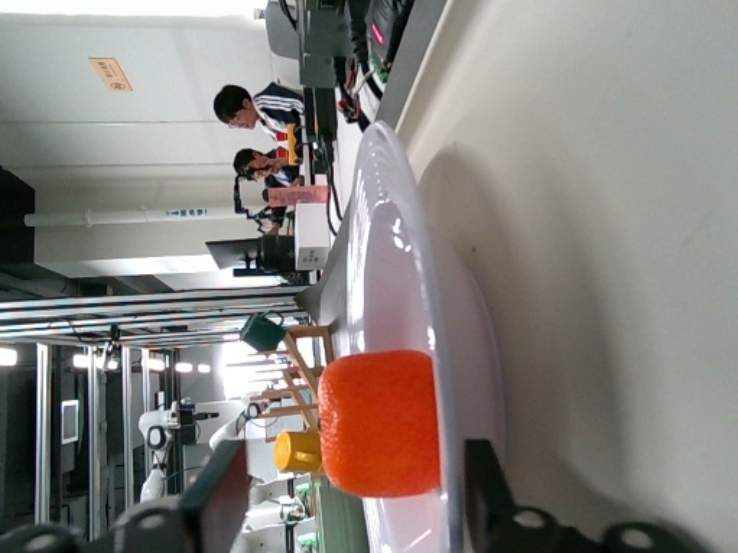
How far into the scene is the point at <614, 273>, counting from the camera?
12.6cm

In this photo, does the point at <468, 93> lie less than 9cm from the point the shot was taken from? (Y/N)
N

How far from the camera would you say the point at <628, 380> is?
12.2cm

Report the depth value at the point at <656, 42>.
10.6cm

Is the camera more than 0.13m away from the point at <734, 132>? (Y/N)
N

